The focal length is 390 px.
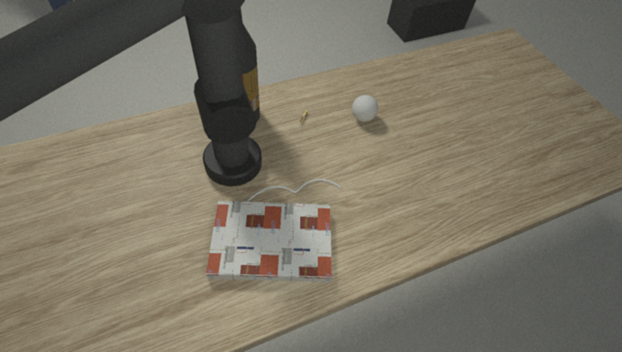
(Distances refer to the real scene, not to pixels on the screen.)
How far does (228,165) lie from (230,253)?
0.18 m

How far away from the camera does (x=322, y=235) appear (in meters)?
0.72

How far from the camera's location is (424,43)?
2357mm

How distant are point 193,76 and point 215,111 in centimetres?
154.9

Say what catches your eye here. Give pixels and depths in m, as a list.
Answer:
- book (271, 242): 0.710 m
- ball (364, 108): 0.887 m

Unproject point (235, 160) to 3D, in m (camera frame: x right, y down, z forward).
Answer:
(-0.147, -0.031, 0.773)

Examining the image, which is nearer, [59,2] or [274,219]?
[274,219]

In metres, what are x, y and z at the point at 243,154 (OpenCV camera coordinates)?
(-0.133, -0.042, 0.774)

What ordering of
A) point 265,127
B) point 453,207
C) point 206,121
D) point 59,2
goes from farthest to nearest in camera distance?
point 59,2 → point 265,127 → point 453,207 → point 206,121

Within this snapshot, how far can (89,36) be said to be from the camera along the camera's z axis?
1.437ft

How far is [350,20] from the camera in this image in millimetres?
2448

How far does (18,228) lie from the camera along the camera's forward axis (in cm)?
71.9

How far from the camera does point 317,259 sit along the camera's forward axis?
0.70 metres

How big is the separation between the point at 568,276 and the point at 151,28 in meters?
1.68

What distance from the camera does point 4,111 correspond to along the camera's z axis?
1.414ft

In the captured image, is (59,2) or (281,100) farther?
(59,2)

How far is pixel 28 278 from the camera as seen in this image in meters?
0.67

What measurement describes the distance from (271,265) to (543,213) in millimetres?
567
